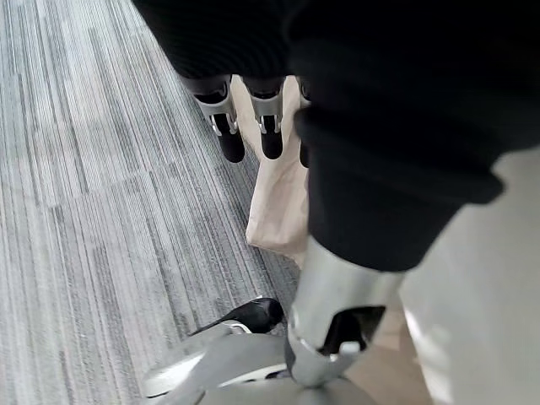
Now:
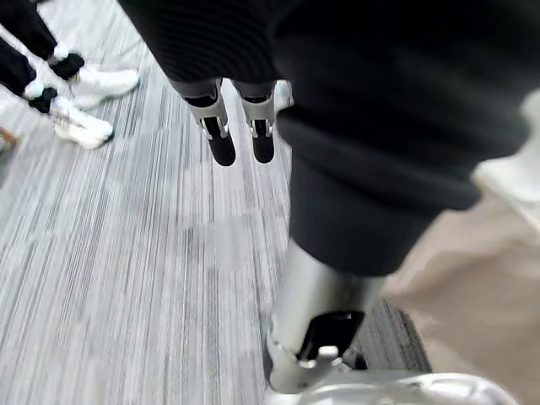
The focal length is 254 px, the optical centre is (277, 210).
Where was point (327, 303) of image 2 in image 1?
moved
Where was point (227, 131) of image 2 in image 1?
moved
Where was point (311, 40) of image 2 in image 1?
on the gripper
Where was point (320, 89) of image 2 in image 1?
on the gripper
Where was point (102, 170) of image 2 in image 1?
out of view
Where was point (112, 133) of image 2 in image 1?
out of view
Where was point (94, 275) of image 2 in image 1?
out of view
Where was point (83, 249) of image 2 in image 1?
out of view
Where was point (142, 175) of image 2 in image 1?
out of view
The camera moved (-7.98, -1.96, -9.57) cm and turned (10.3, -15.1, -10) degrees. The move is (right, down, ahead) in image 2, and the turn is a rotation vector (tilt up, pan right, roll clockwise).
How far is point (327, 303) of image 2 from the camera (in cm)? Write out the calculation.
In image 1: it moved, so can't triangulate
Depth ≈ 5.8 cm
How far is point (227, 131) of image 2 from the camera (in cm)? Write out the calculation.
In image 1: it moved, so can't triangulate
Depth ≈ 17.2 cm
